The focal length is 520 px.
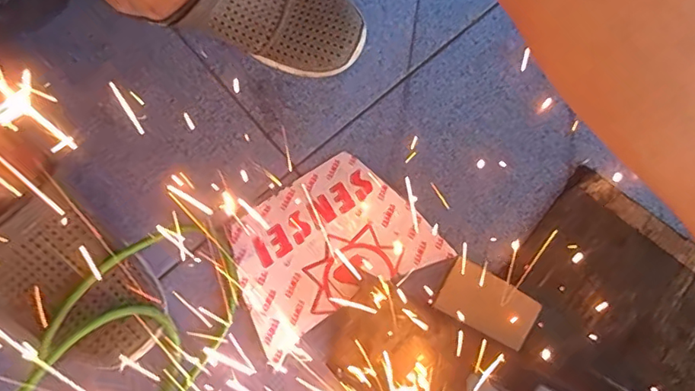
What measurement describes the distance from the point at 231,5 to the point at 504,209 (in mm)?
322

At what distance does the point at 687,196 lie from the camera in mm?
185

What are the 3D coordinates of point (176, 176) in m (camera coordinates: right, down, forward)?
(-0.163, -0.019, 0.509)

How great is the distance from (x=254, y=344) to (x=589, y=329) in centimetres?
29.4

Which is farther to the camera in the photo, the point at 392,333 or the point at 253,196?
the point at 253,196

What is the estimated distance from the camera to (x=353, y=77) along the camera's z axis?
525 mm

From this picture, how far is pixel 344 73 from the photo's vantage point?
52.5 centimetres

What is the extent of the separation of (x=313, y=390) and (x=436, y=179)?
0.715 feet

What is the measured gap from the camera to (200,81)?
1.761 feet

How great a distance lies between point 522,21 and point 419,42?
363mm

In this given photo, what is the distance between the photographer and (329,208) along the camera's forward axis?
0.48m

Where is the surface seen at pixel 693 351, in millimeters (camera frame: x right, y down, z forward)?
(304, 137, 437)

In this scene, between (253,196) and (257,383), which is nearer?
(257,383)

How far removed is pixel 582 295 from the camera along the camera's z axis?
1.500 feet

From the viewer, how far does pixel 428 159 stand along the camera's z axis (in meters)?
0.50

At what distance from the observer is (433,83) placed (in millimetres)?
520

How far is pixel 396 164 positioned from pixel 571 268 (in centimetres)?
18.9

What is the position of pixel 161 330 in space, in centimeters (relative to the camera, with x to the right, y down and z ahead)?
(-15.5, 11.3, 45.3)

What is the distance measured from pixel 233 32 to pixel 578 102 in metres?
0.38

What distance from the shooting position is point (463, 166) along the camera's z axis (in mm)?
497
